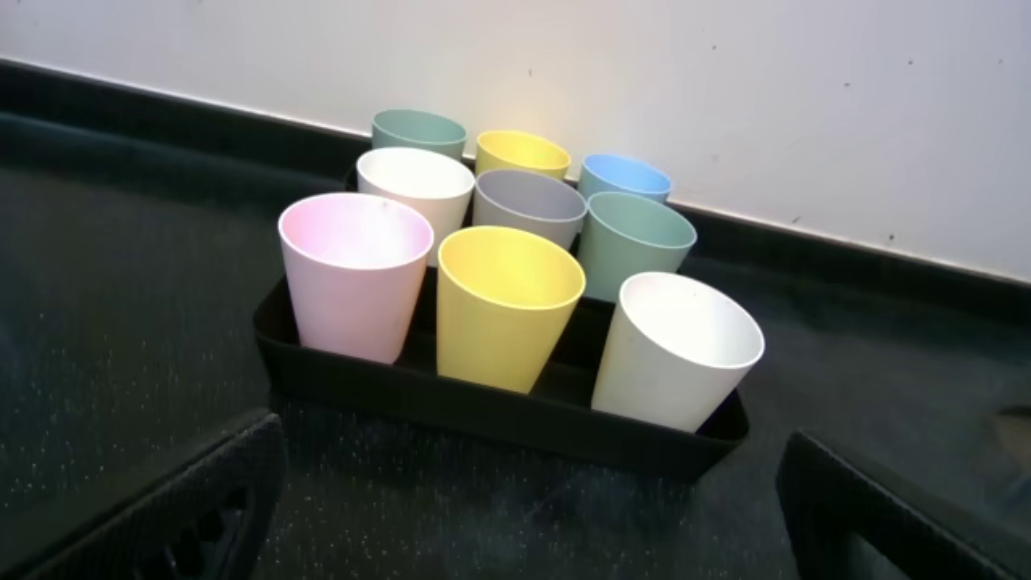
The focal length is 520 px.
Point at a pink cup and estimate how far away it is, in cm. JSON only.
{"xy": [356, 239], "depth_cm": 29.5}
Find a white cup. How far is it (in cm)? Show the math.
Pixel: (679, 332)
Opposite edges: (664, 424), (701, 284)
Apparent size = √((701 - 664)² + (424 - 284)²) = 145 px
True size ≈ 7.9 cm
Distance from the camera = focal length × true size / apparent size = 520 × 7.9 / 145 = 28.3 cm
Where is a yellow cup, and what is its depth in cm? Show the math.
Pixel: (509, 276)
Opposite edges: (486, 385), (519, 230)
Apparent size = √((519 - 486)² + (385 - 230)²) = 158 px
True size ≈ 8.8 cm
Distance from the camera = focal length × true size / apparent size = 520 × 8.8 / 158 = 29.0 cm
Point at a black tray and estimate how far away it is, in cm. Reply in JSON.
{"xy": [550, 421], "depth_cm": 27.1}
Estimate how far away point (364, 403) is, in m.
0.274
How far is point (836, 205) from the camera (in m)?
0.496
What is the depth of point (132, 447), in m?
0.237
